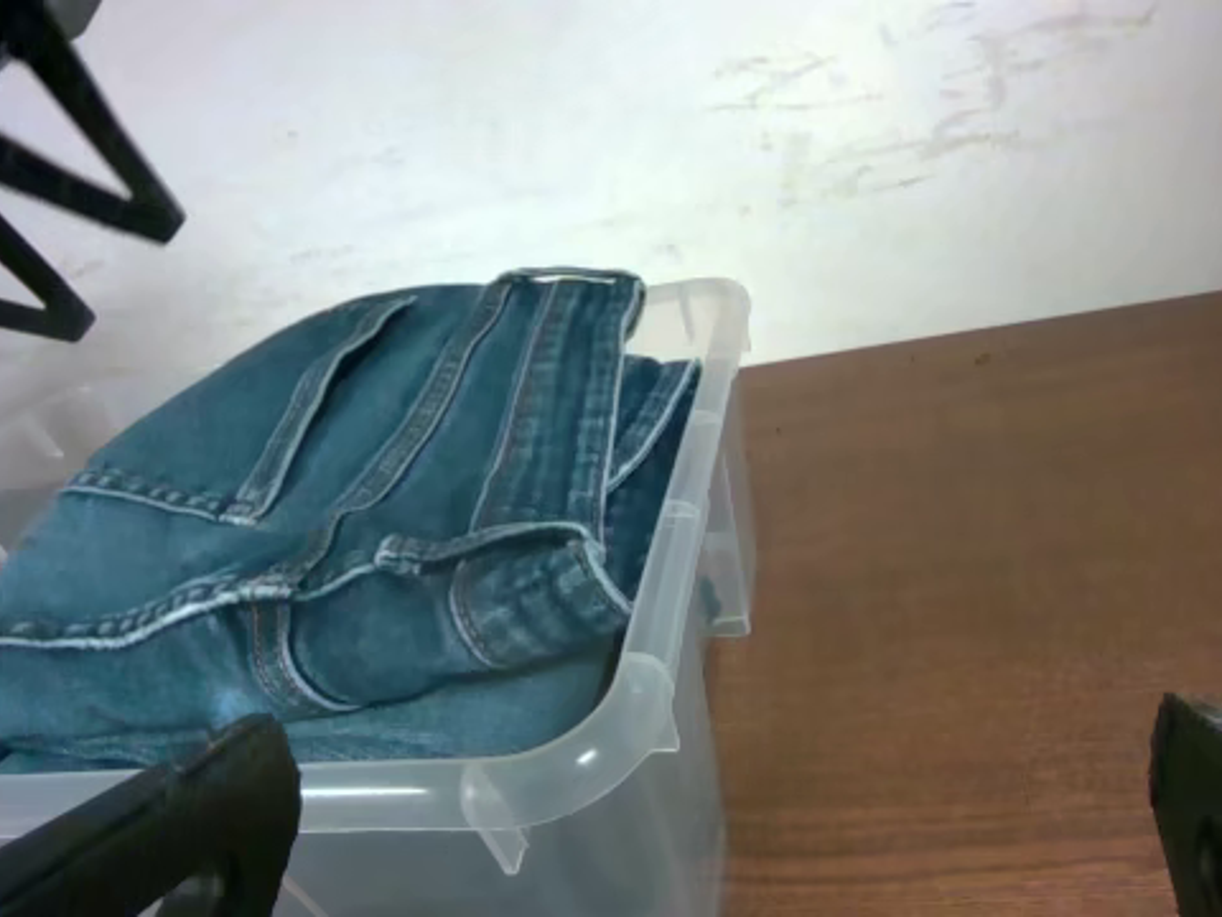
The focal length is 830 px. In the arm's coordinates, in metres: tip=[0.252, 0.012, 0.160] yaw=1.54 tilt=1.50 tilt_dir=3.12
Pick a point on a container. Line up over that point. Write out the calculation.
Container: at (398, 826)
Going straight down, the gripper lands: below the picture
Offset right in the picture ≈ -0.064 m
Offset up in the picture ≈ 0.034 m
Picture right, in the arm's axes = (cos(yaw), sin(yaw)) = (cos(1.54), sin(1.54)) = (0.031, 1.000)
Picture up, in the arm's axes = (-sin(yaw), cos(yaw)) = (-1.000, 0.031)
Move = offset right * picture right + offset up * picture up = -0.064 * (0.031, 1.000) + 0.034 * (-1.000, 0.031) = (-0.036, -0.063) m
Goal = tip + move = (0.252, 0.012) + (-0.036, -0.063) = (0.216, -0.051) m
Length of the move = sqrt((-0.036)^2 + (-0.063)^2) = 0.073 m
Lined up to begin with (within 0.02 m)? 0.073 >= 0.02, so no
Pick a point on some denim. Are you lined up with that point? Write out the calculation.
Denim: at (334, 556)
Going straight down, the gripper lands: below the picture
Offset right in the picture ≈ -0.116 m
Offset up in the picture ≈ 0.132 m
Picture right, in the arm's axes = (cos(yaw), sin(yaw)) = (cos(1.54), sin(1.54)) = (0.031, 1.000)
Picture up, in the arm's axes = (-sin(yaw), cos(yaw)) = (-1.000, 0.031)
Move = offset right * picture right + offset up * picture up = -0.116 * (0.031, 1.000) + 0.132 * (-1.000, 0.031) = (-0.136, -0.112) m
Goal = tip + move = (0.252, 0.012) + (-0.136, -0.112) = (0.116, -0.100) m
Length of the move = sqrt((-0.136)^2 + (-0.112)^2) = 0.176 m
Lined up (within 0.02 m)? 0.176 >= 0.02, so no
